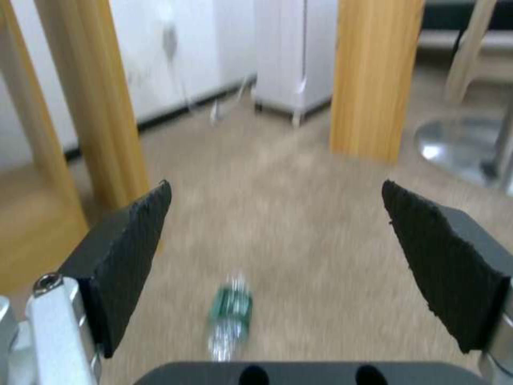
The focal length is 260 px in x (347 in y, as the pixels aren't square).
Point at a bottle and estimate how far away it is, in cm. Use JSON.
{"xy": [230, 315], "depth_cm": 43.8}
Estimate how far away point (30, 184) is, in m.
0.722
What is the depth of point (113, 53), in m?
0.466
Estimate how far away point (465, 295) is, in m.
0.081
